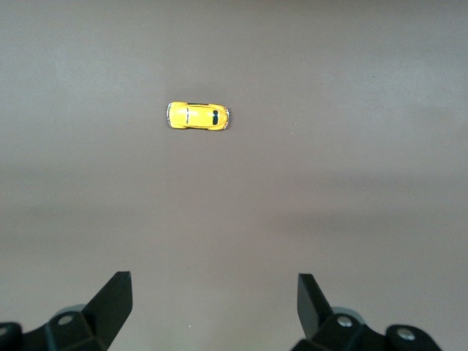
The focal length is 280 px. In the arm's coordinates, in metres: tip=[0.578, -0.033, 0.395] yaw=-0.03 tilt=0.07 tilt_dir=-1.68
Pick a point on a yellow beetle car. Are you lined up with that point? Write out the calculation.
Yellow beetle car: pixel (184, 115)
Where the gripper would land: (229, 170)
Error right in the image ≈ -0.078 m
Error up in the image ≈ 0.105 m
Image right, in the arm's axes = (cos(yaw), sin(yaw)) = (cos(-0.03), sin(-0.03)) = (1.000, -0.030)
Image up, in the arm's axes = (-sin(yaw), cos(yaw)) = (0.030, 1.000)
Move = error right * image right + error up * image up = -0.078 * (1.000, -0.030) + 0.105 * (0.030, 1.000) = (-0.075, 0.107) m
Goal = tip + move = (0.578, -0.033) + (-0.075, 0.107) = (0.503, 0.074) m
Length of the move = sqrt((-0.075)^2 + 0.107^2) = 0.131 m
Lined up (within 0.02 m)? 0.131 >= 0.02, so no
